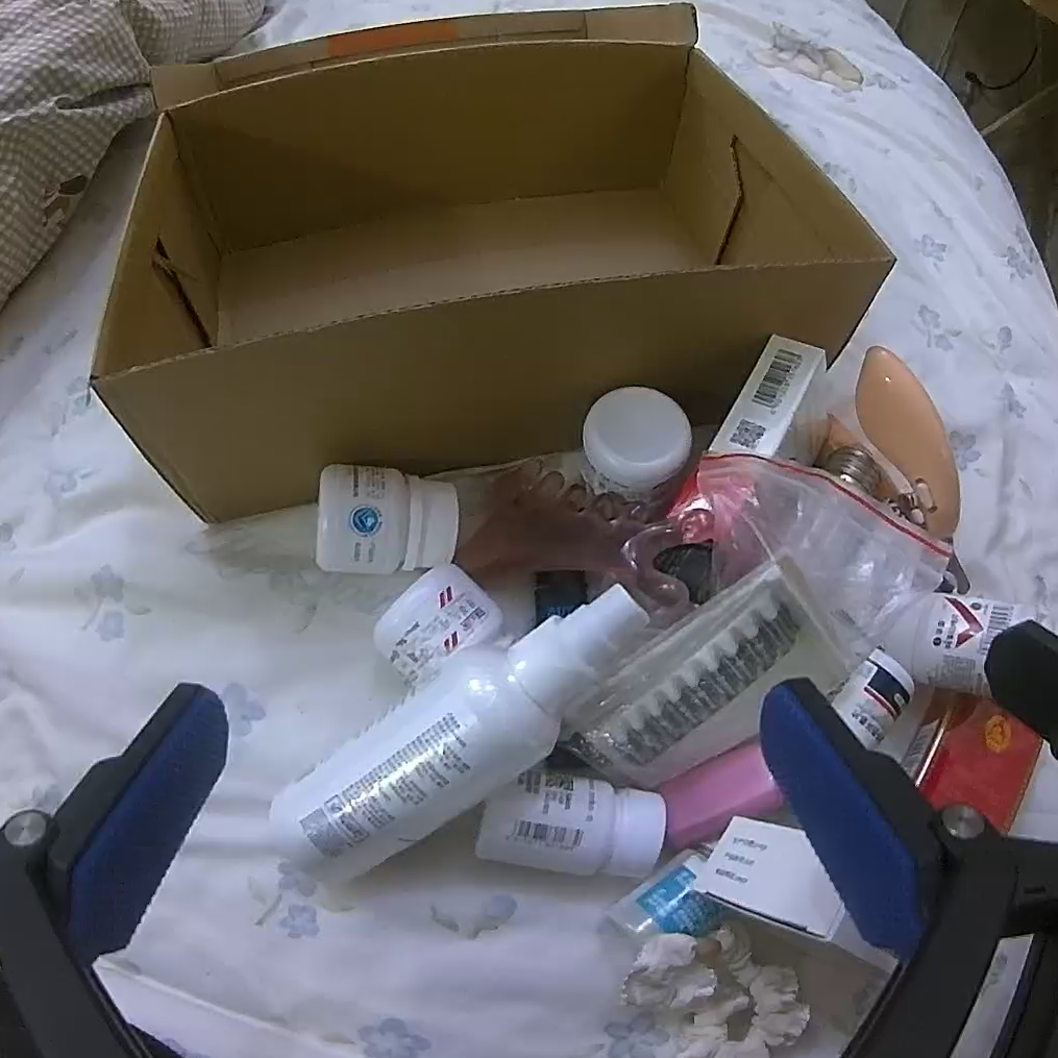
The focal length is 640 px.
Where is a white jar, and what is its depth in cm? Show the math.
Location: (384, 519)
Edge pixels: (318, 517), (458, 524)
Apparent size = sqrt((458 - 318)**2 + (524 - 517)**2) = 140 px
Real size ~ 5.0 cm
Distance = focal length * real size / apparent size = 640 * 5.0 / 140 = 22.9 cm
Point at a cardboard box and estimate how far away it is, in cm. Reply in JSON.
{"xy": [395, 246], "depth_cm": 33.1}
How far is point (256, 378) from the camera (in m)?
0.184
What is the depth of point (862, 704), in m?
0.183
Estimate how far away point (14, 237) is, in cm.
28.1
